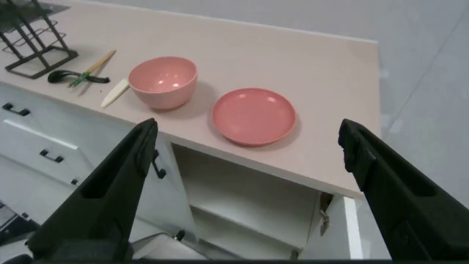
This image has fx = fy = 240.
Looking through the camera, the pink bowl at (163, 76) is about 56.7cm away.
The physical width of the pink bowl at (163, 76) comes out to 14.7cm.
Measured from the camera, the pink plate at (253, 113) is 52.0cm away.
